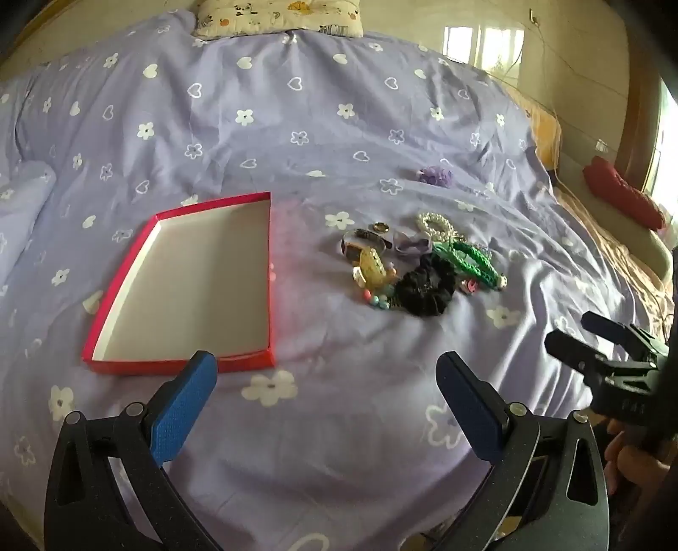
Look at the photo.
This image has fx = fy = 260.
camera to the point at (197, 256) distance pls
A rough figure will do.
Around 0.36 m.
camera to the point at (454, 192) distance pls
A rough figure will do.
Around 0.48 m.
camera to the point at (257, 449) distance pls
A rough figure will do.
Around 0.15 m.
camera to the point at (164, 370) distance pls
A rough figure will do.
Around 0.21 m.
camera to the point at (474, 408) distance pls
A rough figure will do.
Around 0.07 m.
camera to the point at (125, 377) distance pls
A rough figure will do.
Around 0.20 m.
